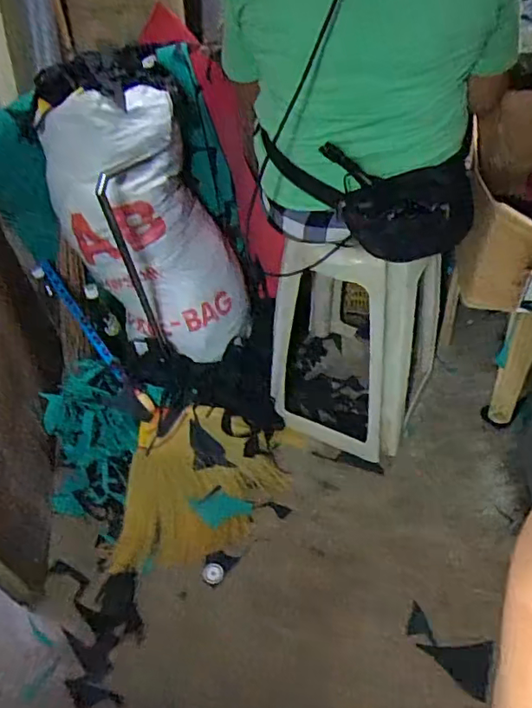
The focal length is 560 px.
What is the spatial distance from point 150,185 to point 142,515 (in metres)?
0.773

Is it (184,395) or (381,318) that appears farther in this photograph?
(184,395)

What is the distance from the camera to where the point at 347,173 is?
864 millimetres

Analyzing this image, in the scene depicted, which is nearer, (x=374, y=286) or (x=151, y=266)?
(x=374, y=286)

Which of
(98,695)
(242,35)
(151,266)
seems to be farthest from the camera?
(151,266)

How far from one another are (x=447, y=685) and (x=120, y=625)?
64.2 centimetres

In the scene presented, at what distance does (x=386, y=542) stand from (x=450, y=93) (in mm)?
882

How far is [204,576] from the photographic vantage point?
117.0 cm

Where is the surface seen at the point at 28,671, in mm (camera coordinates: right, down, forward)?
(-463, 618, 1087)

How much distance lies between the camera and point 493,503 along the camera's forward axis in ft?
4.065

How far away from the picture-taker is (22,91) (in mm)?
1341

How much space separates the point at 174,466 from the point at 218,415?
161 millimetres

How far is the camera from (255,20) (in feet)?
2.698

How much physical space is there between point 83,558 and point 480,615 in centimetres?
83.5

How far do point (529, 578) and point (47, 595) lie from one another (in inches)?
45.28

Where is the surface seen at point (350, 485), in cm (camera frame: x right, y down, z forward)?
(19.9, 30.9, 131.2)

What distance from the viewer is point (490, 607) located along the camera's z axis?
1096 millimetres

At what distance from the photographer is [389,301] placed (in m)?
1.079

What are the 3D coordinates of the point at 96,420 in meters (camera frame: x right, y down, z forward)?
(-0.421, 0.165, 1.386)

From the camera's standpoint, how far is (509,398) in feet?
4.094

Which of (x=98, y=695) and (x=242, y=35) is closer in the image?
(x=242, y=35)

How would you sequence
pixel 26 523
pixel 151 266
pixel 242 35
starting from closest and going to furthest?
pixel 242 35 < pixel 26 523 < pixel 151 266

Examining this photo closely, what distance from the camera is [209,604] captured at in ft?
3.705
